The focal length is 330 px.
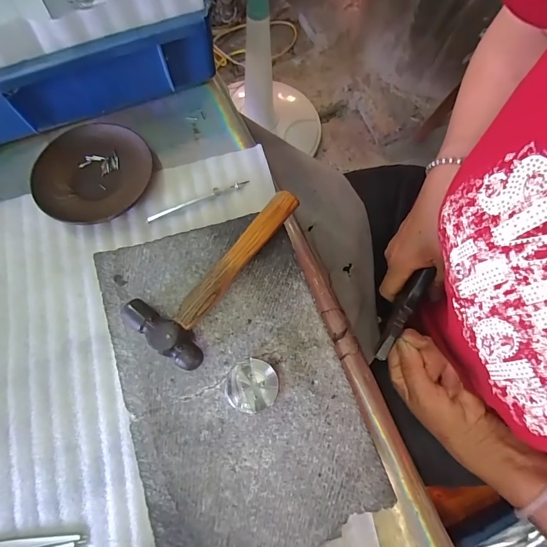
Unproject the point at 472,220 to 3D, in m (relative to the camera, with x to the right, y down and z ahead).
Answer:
(0.130, -0.035, 0.217)

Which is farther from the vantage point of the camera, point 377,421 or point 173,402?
point 377,421

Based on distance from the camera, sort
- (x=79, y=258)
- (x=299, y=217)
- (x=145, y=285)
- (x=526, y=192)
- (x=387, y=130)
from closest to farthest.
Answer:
1. (x=526, y=192)
2. (x=145, y=285)
3. (x=79, y=258)
4. (x=299, y=217)
5. (x=387, y=130)

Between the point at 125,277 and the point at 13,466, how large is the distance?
0.573 feet

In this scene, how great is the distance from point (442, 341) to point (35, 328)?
1.271 feet

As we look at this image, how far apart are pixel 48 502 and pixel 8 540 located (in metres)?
0.03

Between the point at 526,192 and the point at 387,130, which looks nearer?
the point at 526,192

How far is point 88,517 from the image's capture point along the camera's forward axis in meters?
0.25

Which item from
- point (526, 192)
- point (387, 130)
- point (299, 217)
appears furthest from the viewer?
point (387, 130)

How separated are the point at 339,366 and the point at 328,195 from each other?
0.26 meters

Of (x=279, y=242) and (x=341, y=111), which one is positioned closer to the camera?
(x=279, y=242)

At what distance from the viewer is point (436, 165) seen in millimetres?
335

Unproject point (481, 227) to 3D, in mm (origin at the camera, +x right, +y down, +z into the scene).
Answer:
(132, -29, 211)

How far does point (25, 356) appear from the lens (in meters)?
0.29

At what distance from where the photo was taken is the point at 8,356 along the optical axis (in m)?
0.29

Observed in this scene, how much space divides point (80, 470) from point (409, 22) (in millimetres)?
1186

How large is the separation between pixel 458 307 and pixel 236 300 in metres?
0.16

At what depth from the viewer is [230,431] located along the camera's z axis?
8.82 inches

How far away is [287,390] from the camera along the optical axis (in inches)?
9.20

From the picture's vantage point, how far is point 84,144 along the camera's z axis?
35.1 centimetres

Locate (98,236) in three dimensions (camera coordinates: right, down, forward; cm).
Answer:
(-17.2, -3.6, 32.6)

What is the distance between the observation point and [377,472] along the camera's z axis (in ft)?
0.72

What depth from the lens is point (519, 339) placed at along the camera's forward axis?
0.20 meters
